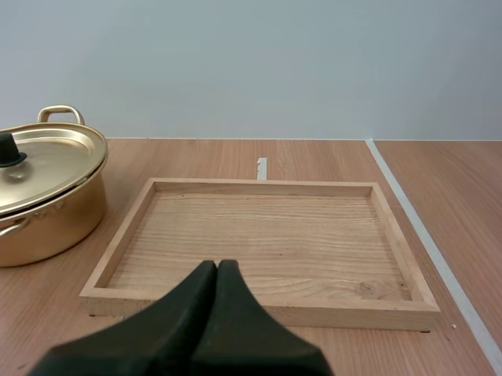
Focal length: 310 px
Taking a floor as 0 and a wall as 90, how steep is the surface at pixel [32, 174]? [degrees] 8
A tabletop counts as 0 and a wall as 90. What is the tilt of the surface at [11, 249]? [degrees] 78
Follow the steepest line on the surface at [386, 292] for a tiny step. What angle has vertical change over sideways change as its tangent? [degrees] 0
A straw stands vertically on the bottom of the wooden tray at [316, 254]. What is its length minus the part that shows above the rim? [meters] 0.015
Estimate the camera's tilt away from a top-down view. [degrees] 54
